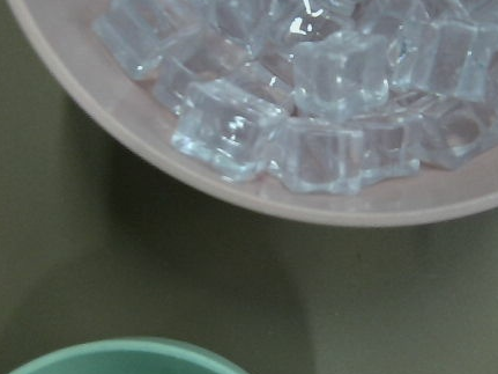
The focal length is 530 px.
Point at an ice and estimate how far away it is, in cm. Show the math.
Location: (225, 127)
Opposite edges: (185, 110), (265, 149)
Apparent size = √((265 - 185)² + (149 - 110)²) = 89 px
Real size ≈ 2.5 cm
Distance = focal length · real size / apparent size = 530 · 2.5 / 89 = 14.9 cm
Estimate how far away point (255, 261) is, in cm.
23.2
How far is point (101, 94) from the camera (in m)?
0.141
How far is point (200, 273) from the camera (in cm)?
23.1
